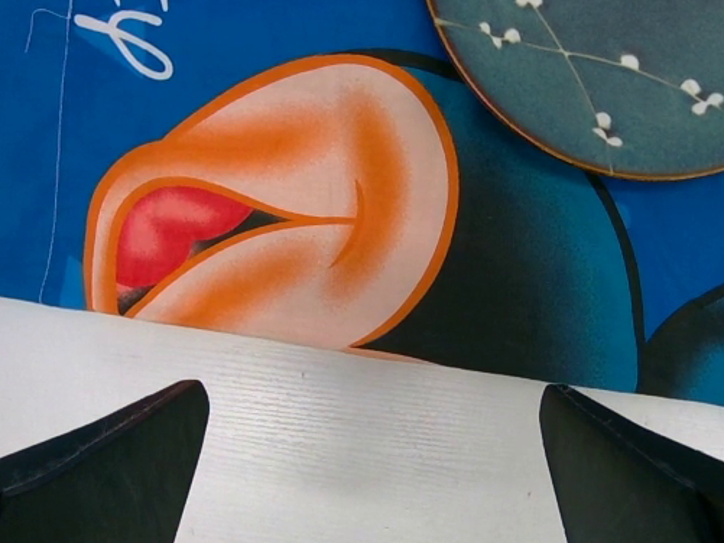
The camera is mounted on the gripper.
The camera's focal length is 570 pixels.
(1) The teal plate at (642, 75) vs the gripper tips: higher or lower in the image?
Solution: Higher
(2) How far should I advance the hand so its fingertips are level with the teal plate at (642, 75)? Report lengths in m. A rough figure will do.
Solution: 0.17 meters
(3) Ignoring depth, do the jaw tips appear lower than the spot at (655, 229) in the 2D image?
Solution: Yes
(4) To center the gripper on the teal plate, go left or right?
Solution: Right
